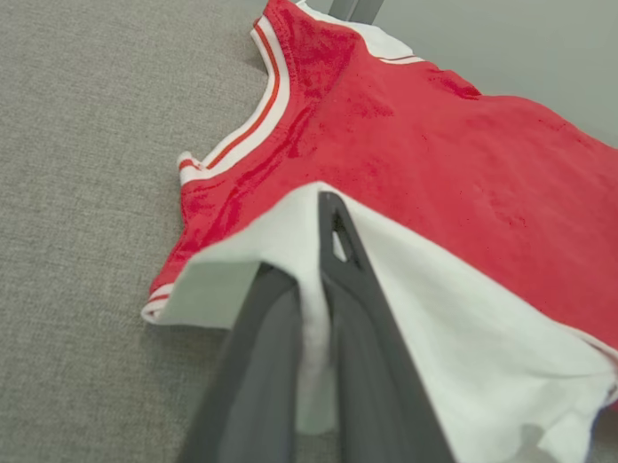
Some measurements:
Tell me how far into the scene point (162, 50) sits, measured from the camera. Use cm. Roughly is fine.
Its depth is about 26 cm.

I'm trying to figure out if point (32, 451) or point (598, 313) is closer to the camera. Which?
Point (32, 451) is closer to the camera.

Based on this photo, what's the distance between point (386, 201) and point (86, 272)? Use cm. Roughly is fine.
It's about 14 cm.

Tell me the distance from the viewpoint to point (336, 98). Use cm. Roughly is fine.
Approximately 26 cm.

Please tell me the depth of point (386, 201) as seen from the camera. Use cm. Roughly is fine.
23 cm from the camera.

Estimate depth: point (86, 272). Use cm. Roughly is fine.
I'd say 16 cm.

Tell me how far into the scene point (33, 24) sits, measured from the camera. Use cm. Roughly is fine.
The depth is 23 cm.

